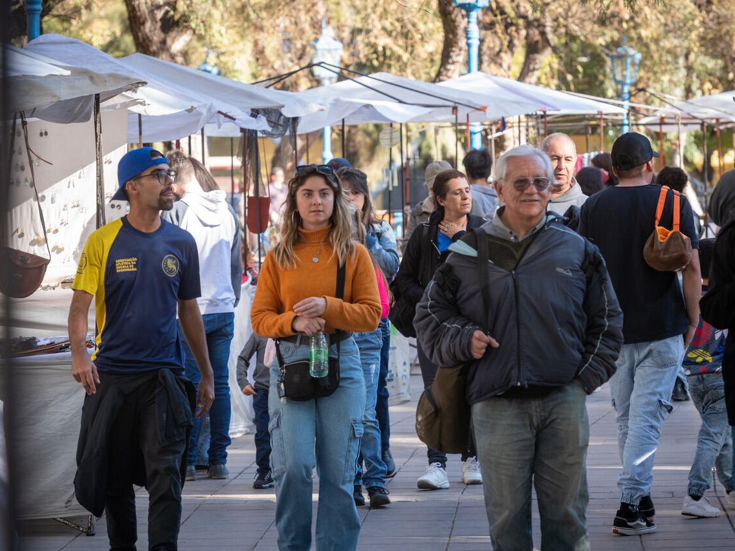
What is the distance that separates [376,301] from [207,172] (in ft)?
20.0

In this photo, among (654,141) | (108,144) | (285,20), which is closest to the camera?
(108,144)

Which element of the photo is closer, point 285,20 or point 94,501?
point 94,501

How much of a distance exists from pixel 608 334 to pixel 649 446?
3166 mm

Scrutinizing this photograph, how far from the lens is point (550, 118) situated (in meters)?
38.3

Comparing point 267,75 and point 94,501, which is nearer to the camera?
point 94,501

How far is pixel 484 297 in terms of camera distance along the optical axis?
7.86 meters

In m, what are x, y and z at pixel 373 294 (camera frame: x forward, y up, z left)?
(9.74, -0.08, -0.03)

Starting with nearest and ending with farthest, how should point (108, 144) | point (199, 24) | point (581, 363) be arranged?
1. point (581, 363)
2. point (108, 144)
3. point (199, 24)

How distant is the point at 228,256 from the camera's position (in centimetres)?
1524

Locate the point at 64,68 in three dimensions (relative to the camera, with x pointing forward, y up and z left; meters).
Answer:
(11.73, 1.07, 1.57)

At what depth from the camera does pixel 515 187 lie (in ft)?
26.4

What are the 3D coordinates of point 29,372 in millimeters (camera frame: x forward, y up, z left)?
(11850, -509, 1767)

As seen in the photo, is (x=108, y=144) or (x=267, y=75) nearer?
(x=108, y=144)

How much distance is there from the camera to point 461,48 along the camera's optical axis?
123ft

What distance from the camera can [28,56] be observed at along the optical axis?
38.6ft

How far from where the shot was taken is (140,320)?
9.83 meters

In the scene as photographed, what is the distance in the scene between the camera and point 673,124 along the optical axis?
1644 inches

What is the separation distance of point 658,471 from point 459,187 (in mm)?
2755

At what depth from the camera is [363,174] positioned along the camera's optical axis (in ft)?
42.9

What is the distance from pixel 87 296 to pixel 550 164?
103 inches

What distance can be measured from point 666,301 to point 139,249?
8.75 ft

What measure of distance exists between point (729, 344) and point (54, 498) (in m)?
4.46
